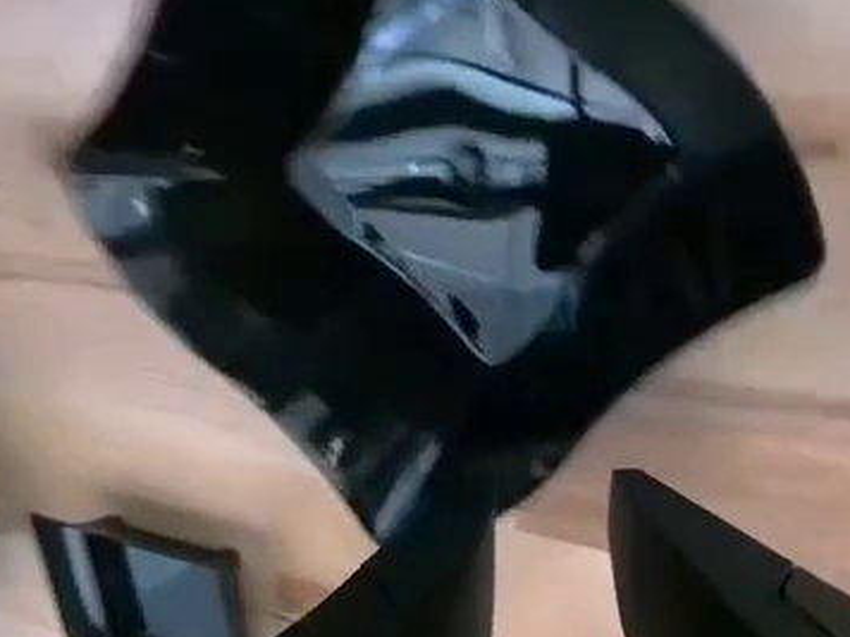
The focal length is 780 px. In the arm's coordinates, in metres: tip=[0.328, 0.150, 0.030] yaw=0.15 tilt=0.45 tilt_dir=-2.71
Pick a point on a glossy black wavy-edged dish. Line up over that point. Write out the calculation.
Glossy black wavy-edged dish: pixel (452, 199)
Where the gripper would land: (637, 378)
Offset right in the image ≈ -0.028 m
Offset up in the image ≈ 0.033 m
Image right, in the arm's axes = (cos(yaw), sin(yaw)) = (cos(0.15), sin(0.15)) = (0.989, 0.149)
Image up, in the arm's axes = (-sin(yaw), cos(yaw)) = (-0.149, 0.989)
Move = offset right · image right + offset up · image up = -0.028 · (0.989, 0.149) + 0.033 · (-0.149, 0.989) = (-0.033, 0.028) m
New position = tip + move = (0.328, 0.150) + (-0.033, 0.028) = (0.295, 0.178) m
Length of the move = √((-0.033)² + 0.028²) = 0.043 m
Lined up before the move (within 0.02 m)? 0.043 ≥ 0.02, so no
